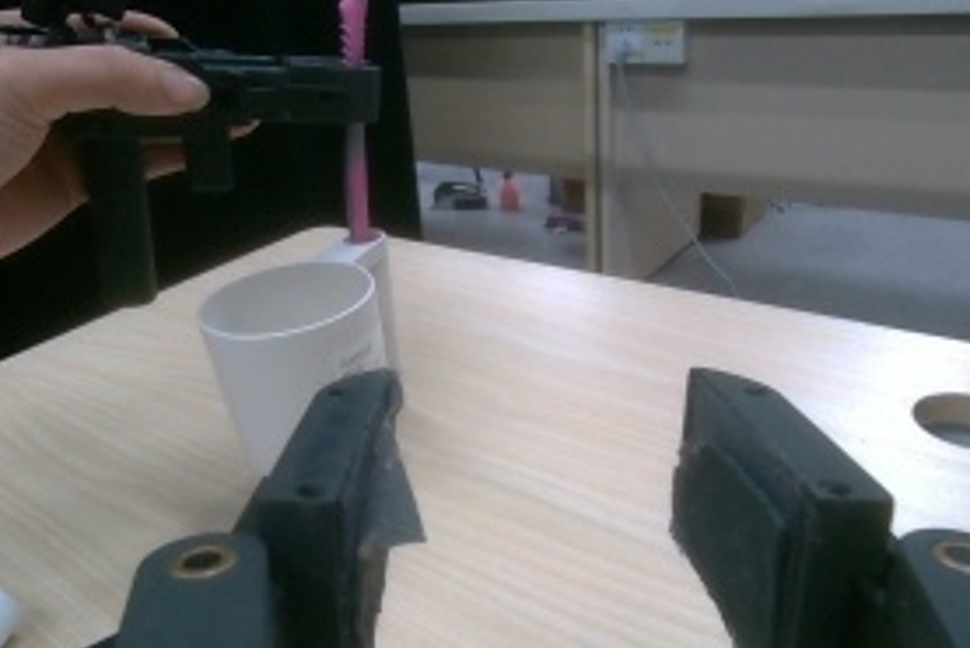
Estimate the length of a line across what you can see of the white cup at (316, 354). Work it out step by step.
Physical size ≈ 6.7 cm
Edge pixels: (223, 386), (379, 334)
Size in the image = √((379 - 223)² + (386 - 334)²) = 164 px
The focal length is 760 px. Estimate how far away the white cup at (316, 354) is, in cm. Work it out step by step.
Distance from the camera = focal length · physical size / size in the image = 760 · 6.7 / 164 = 31.0 cm
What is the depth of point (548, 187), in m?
2.551
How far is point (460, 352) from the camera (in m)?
0.470
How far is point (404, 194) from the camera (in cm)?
153.3
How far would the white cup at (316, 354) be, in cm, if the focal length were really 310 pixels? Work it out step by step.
Distance from the camera = focal length · physical size / size in the image = 310 · 6.7 / 164 = 12.7 cm
